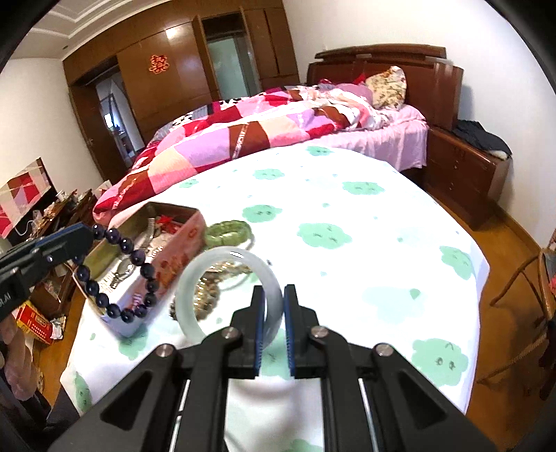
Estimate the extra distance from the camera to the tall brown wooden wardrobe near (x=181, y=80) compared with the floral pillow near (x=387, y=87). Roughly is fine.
1.2m
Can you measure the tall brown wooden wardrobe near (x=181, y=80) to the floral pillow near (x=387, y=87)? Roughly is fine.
2.7m
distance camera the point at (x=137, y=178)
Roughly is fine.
0.8m
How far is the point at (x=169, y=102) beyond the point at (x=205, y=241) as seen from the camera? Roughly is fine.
2.1m
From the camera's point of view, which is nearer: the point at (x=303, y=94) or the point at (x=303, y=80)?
the point at (x=303, y=94)
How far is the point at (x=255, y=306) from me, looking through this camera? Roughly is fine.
0.1m
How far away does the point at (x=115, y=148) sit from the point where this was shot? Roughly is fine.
3.0m
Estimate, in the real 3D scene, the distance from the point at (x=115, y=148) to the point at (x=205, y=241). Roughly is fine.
4.3m
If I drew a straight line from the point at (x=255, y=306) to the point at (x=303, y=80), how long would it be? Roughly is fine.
3.7m
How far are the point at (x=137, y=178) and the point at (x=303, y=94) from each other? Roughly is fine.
1.2m
